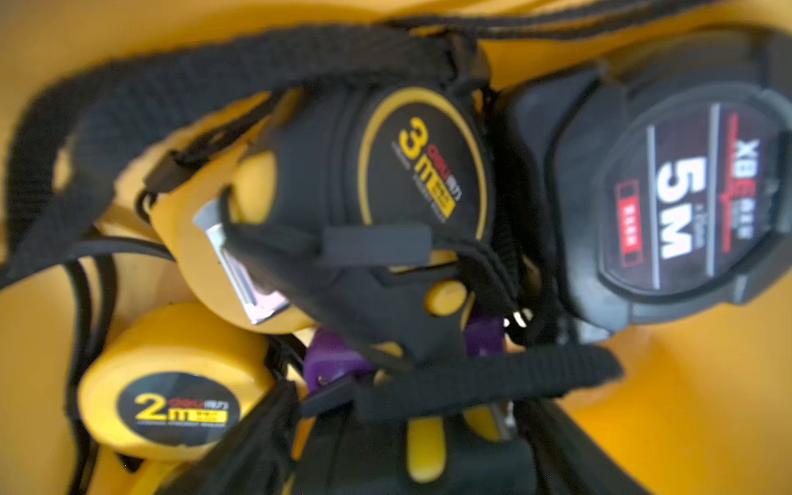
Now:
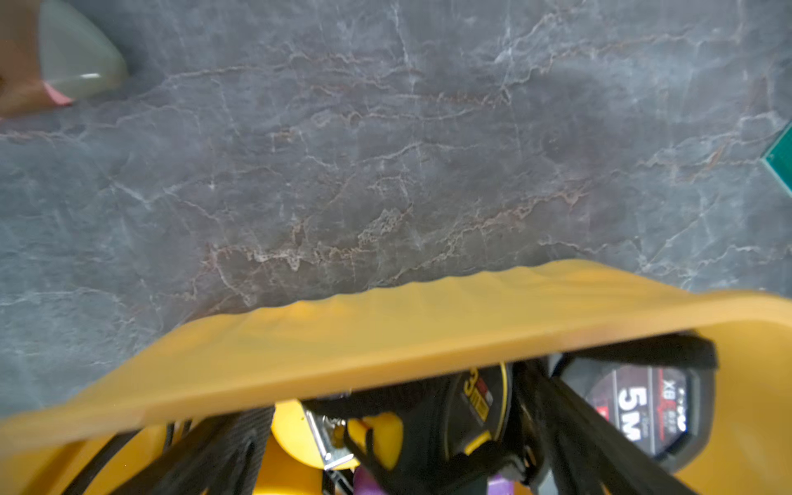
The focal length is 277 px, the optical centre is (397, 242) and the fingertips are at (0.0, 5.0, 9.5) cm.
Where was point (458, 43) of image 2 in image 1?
out of view
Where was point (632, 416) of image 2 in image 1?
[678, 213]
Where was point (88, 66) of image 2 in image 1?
out of view
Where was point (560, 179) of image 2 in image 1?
out of view
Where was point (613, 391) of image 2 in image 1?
[648, 168]
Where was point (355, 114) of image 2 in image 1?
out of view
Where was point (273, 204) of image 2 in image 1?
out of view
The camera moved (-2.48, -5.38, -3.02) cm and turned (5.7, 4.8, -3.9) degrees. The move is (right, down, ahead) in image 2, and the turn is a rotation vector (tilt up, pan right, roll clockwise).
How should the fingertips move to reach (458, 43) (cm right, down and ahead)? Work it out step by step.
In image 1: out of view, so can't triangulate
Depth ≈ 10.3 cm
Right of the camera ≈ 2.2 cm
Down from the camera ≈ -6.9 cm
From the fingertips = (right, down, depth) - fingertips = (2.2, -6.9, 10.3) - (0.0, 5.0, 9.5) = (2.2, -11.9, 0.8) cm
Between the fingers? no
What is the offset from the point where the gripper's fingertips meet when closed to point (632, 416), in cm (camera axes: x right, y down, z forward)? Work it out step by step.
In image 1: (678, 213)
Lens distortion: small
Without the rotation = (678, 213) rotated by (-5.7, -4.8, 3.9) degrees = (634, 259)
Shift in y = 259 - 416 = -157 px
Pixels from centre = 259 - 242 = 17 px
Depth = (focal length · move down - pixels from centre · move ahead) / shift = (277 · (-5.38) - 17 · (-3.02)) / (-157) = (-1490.26 - (-51.34)) / (-157) = -1438.92 / (-157) = 9.2 cm
Right of the camera ≈ 7.8 cm
Down from the camera ≈ 5.4 cm
From the fingertips = (right, down, depth) - fingertips = (7.8, 5.4, 9.2) - (0.0, 5.0, 9.5) = (7.8, 0.4, -0.3) cm
Between the fingers? no
